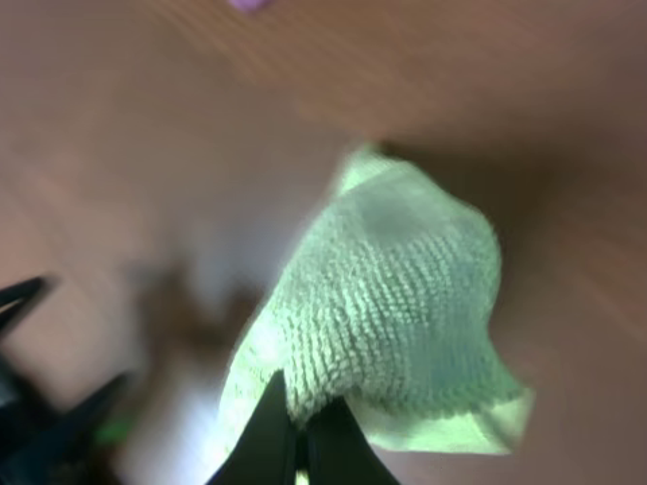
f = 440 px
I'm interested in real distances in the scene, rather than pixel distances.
The spot at (171, 70) lies at a distance from the spot at (183, 245) of about 16.3 cm.
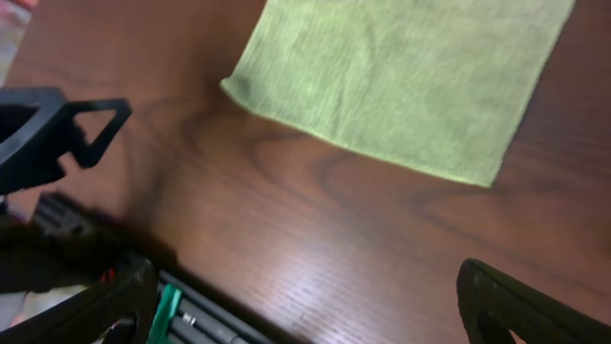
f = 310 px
The spot at (389, 131) lies at a distance from the spot at (232, 299) of about 23.8 cm.
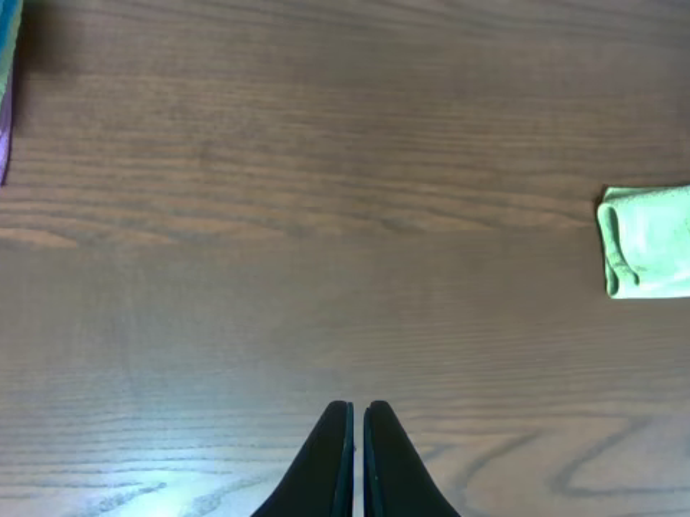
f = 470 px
The spot at (393, 387) lies at a distance from the spot at (495, 208) of about 18.5 cm.
